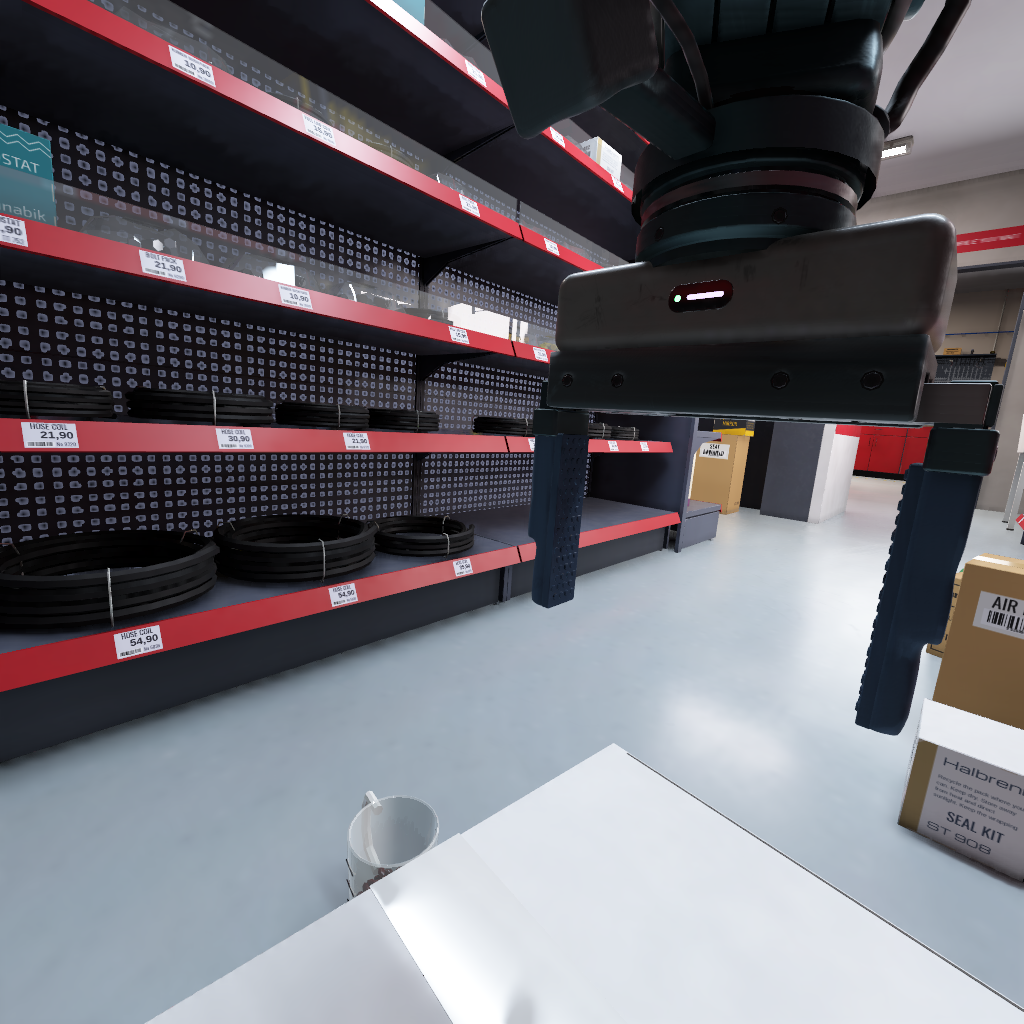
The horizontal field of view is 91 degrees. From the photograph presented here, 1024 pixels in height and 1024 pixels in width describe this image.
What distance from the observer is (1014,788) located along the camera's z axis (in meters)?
0.585

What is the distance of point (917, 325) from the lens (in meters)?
0.117

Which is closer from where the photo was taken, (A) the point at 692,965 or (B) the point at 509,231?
(A) the point at 692,965

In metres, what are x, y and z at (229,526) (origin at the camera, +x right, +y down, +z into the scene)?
(-0.576, 0.030, 1.018)

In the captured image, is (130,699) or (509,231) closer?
(130,699)

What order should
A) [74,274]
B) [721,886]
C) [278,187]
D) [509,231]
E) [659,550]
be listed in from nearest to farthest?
[721,886], [74,274], [278,187], [509,231], [659,550]

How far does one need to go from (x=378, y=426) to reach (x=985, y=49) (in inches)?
174.27

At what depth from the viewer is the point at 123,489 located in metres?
1.016

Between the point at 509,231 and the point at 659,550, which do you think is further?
the point at 659,550

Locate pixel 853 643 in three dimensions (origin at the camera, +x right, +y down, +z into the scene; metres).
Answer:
(0.863, 0.332, 1.261)

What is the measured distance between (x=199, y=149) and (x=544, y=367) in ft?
3.176

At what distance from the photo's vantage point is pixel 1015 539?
301.8 centimetres

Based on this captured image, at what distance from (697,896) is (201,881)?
1.809ft

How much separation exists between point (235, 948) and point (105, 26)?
1.046 metres

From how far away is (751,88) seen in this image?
0.133 meters

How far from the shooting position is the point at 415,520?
134.5 cm

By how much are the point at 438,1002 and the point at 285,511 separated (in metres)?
1.248

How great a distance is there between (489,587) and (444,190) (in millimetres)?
909

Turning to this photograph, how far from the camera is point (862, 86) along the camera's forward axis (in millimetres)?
126

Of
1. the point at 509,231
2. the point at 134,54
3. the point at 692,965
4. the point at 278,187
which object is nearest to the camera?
the point at 692,965

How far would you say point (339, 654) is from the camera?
101.7 centimetres

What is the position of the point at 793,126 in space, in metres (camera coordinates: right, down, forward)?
(0.070, -0.096, 0.124)

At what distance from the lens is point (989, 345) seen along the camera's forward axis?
24.168ft
